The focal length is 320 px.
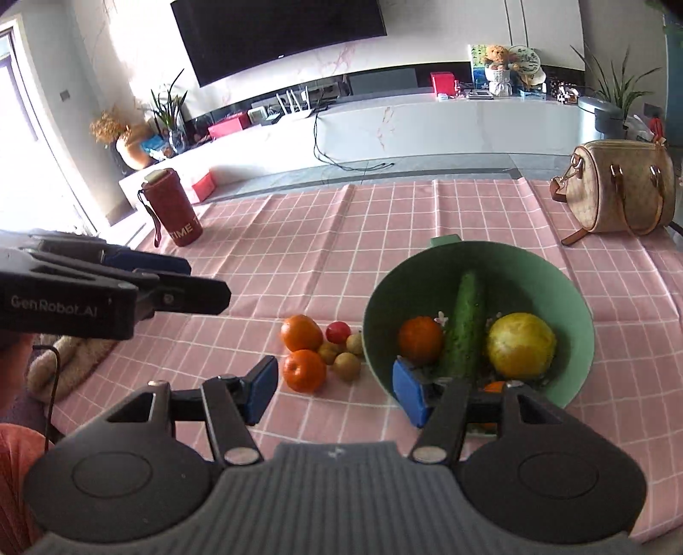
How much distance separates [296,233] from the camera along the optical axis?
0.53 meters

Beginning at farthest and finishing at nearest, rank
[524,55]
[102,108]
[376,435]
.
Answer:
[102,108] > [524,55] > [376,435]

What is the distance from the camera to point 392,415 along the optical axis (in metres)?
0.27

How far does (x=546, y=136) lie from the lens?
1299 millimetres

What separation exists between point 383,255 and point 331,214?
0.505 ft

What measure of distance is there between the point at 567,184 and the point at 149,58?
249.5 cm

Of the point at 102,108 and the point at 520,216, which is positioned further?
the point at 102,108

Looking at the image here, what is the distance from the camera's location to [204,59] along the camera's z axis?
146.6 cm

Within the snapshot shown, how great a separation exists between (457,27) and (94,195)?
2.83 m

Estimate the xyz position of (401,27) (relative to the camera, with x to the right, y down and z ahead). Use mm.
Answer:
(346, -1400, 1275)

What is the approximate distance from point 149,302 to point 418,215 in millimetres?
437

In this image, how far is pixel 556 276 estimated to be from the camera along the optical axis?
0.24m

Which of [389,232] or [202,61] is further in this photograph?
[202,61]

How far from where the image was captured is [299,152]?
1723 millimetres

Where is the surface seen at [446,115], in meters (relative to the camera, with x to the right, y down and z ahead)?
(0.558, -0.880, 1.393)

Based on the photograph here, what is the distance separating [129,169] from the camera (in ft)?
6.77

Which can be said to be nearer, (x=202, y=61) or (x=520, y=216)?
(x=520, y=216)

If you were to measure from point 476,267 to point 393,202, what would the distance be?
26.7 cm

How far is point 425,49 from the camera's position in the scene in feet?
4.41

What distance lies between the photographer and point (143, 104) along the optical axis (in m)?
1.77

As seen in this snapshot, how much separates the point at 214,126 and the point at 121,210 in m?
1.22

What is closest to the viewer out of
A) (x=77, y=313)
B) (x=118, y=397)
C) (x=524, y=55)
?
(x=77, y=313)

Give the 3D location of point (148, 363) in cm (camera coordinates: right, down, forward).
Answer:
(-26.8, 10.9, 38.9)
